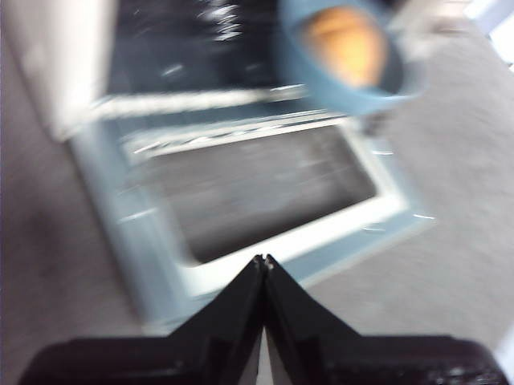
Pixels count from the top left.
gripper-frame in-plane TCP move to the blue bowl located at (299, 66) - right by 3 centimetres, up by 6 centimetres
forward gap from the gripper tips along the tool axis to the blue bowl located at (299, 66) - 22 centimetres
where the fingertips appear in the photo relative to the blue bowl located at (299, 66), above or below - below
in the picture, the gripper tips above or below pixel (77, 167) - below
